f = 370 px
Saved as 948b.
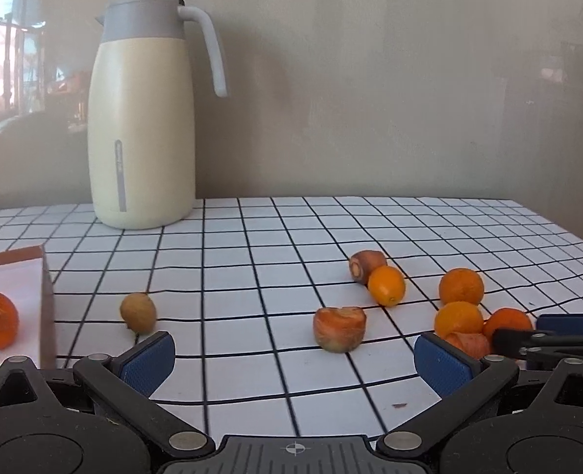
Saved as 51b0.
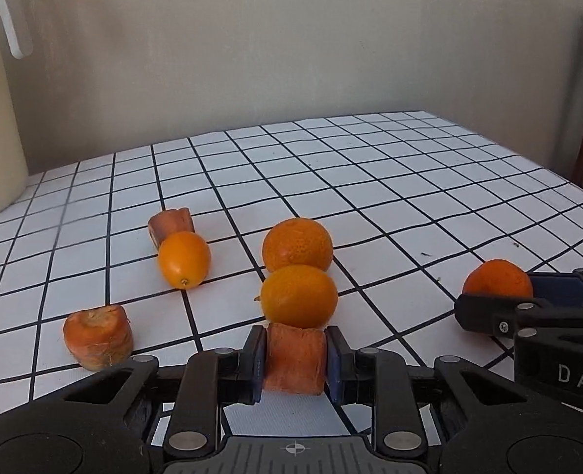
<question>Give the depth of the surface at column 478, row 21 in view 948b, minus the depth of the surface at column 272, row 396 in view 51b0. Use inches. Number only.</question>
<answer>14.2</answer>
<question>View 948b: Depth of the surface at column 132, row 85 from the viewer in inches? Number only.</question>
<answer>13.4</answer>
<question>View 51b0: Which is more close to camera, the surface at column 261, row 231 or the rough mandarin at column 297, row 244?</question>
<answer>rough mandarin at column 297, row 244</answer>
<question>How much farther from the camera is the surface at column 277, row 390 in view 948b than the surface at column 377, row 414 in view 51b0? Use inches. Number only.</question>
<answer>5.4</answer>
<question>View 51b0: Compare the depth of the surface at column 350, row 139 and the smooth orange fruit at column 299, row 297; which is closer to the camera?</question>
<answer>smooth orange fruit at column 299, row 297</answer>
